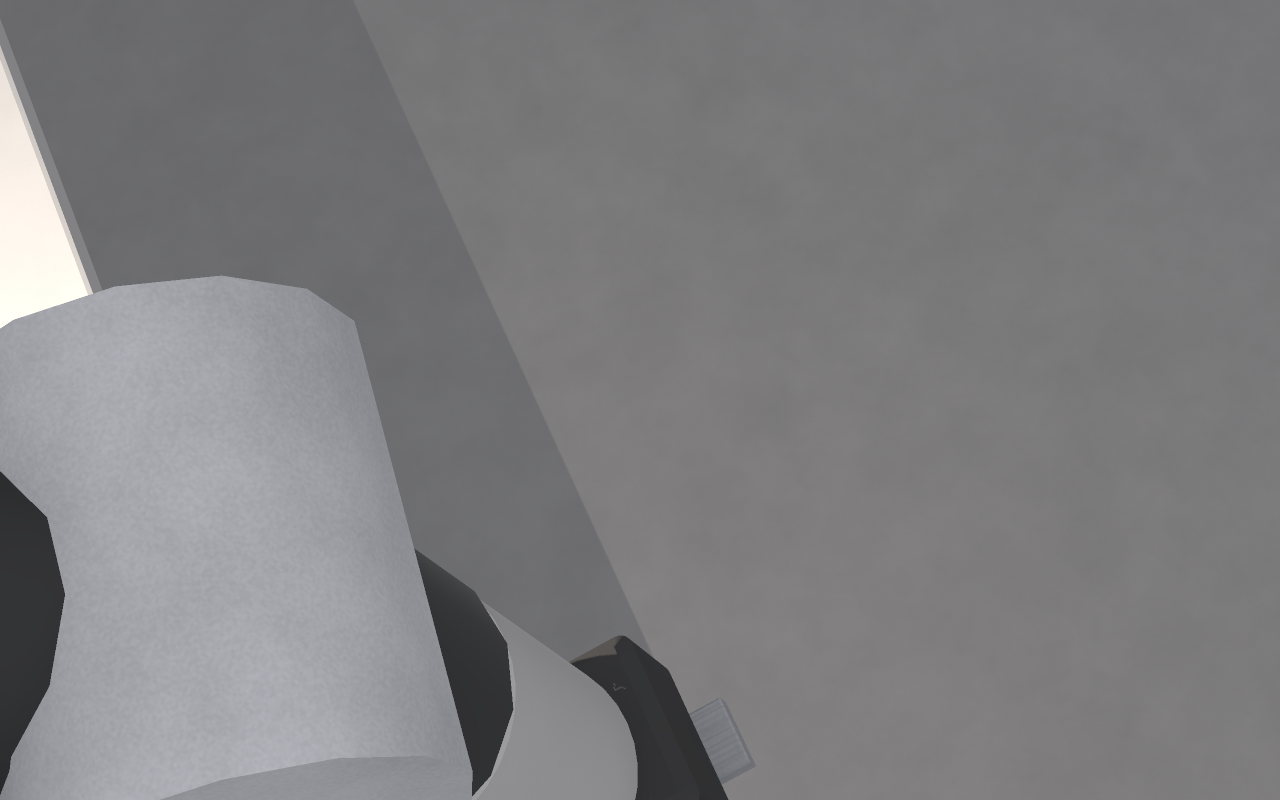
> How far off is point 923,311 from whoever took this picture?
170 centimeters
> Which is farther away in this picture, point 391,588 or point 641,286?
Point 641,286
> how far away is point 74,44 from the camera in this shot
188 centimeters
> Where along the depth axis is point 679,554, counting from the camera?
165 centimeters
